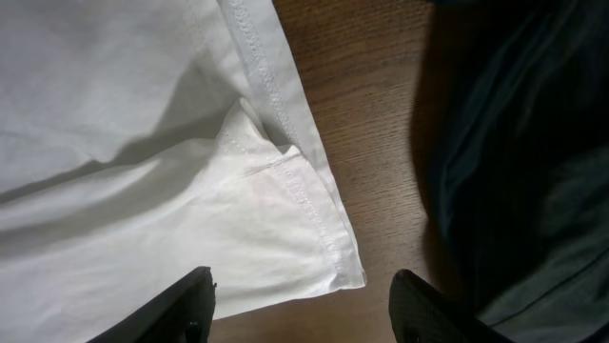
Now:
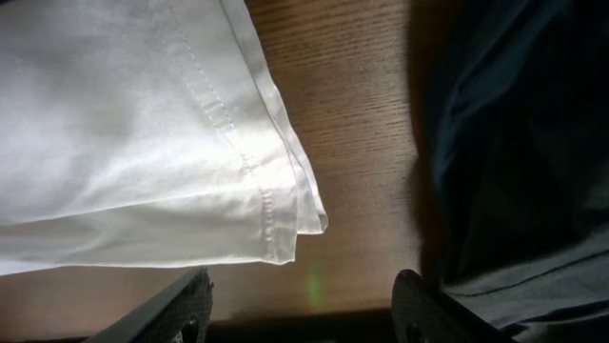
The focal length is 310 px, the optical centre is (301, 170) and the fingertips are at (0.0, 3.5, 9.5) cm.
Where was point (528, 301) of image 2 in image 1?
[538, 330]
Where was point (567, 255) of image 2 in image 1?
[547, 279]
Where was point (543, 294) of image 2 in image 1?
[547, 321]
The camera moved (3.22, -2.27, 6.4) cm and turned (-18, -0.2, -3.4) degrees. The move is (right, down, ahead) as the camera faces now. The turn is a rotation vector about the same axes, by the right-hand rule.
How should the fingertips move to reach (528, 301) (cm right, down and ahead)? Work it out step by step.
In image 1: (538, 330)
Lens distortion: small
With the camera's turn undone = (538, 330) rotated by (18, 0.2, 3.4) degrees = (508, 233)
Shift in y = 233 − 301 = -68 px
Pixels from centre = 233 − 170 = 63 px
Depth = (focal length × move down − pixels from centre × move ahead) ÷ shift = (310 × (-2.27) − 63 × 6.4) ÷ (-68) = (-703.7 − 403.2) ÷ (-68) = -1106.9 ÷ (-68) = 16.3 cm
Right of the camera ≈ 12.1 cm
Down from the camera ≈ 7.0 cm
Offset = (right, down, depth) − fingertips = (12.1, 7.0, 16.3) − (0.0, 3.5, 9.5) = (12.1, 3.5, 6.8) cm
If I closed now, would that point be between the fingertips? no
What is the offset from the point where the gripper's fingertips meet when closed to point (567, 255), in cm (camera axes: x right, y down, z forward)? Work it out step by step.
In image 1: (547, 279)
Lens distortion: small
With the camera's turn undone = (547, 279) rotated by (18, 0.2, 3.4) degrees = (530, 191)
Shift in y = 191 − 255 = -64 px
Pixels from centre = 191 − 170 = 21 px
Depth = (focal length × move down − pixels from centre × move ahead) ÷ shift = (310 × (-2.27) − 21 × 6.4) ÷ (-64) = (-703.7 − 134.4) ÷ (-64) = -838.1 ÷ (-64) = 13.1 cm
Right of the camera ≈ 11.4 cm
Down from the camera ≈ 3.7 cm
Offset = (right, down, depth) − fingertips = (11.4, 3.7, 13.1) − (0.0, 3.5, 9.5) = (11.4, 0.2, 3.6) cm
If I closed now, would that point be between the fingertips? no
